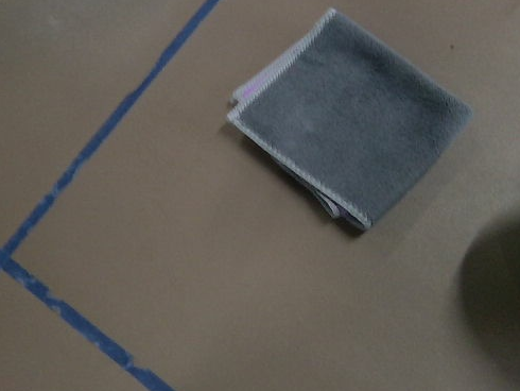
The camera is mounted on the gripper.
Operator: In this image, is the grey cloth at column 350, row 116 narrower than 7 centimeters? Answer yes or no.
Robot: no
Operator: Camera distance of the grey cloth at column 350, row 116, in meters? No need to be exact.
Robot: 0.34
